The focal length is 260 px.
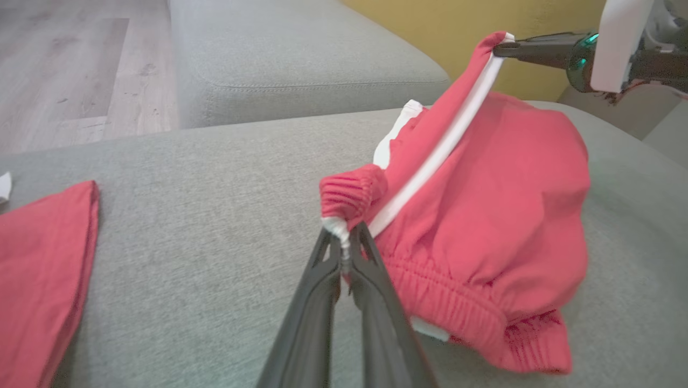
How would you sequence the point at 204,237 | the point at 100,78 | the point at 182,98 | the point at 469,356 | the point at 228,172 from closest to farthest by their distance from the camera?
1. the point at 469,356
2. the point at 204,237
3. the point at 228,172
4. the point at 182,98
5. the point at 100,78

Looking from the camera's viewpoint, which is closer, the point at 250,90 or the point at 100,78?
the point at 250,90

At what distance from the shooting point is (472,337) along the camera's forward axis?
10.2cm

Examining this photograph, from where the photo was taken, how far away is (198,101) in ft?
1.354

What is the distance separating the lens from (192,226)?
0.512ft

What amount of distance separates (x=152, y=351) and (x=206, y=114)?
382mm

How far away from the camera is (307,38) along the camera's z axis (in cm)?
52.0

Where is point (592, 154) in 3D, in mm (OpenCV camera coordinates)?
(309, -50, 318)

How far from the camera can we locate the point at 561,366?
0.351ft

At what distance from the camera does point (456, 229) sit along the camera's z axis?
0.445ft

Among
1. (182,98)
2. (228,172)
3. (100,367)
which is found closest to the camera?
(100,367)

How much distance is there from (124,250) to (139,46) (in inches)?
62.88

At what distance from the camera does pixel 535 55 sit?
0.824 ft

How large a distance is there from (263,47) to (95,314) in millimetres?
471

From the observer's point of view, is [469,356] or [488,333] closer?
[488,333]

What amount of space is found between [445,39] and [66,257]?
2.616ft

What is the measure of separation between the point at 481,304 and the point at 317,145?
183 mm

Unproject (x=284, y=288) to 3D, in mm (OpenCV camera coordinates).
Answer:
(-31, 50, 136)

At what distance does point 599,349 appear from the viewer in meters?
0.136

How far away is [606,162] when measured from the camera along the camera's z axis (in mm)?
309

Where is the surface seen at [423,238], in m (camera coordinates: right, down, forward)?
(0.040, 0.022, 0.132)

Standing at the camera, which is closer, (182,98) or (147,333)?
(147,333)

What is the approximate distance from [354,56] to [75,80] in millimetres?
1151
